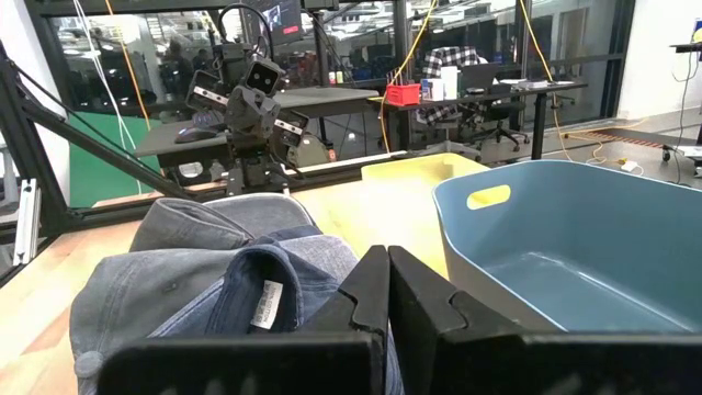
- How far away from the viewer does the surface at <359, 24> sit (centimeters)? A rough figure will do. Write numbers in words.
- Three hundred eighty centimetres.
- How far off is the surface at <558, 18> from the surface at <616, 159> (centimeters)? A rough figure will do. Write numbers in words.
- Two hundred fifteen centimetres.
- What is the true 3D distance from the surface at <143, 81> to the surface at <410, 192> (centimeters)? A rough figure will do. Write numbers in words.
- Three hundred eighty-one centimetres.
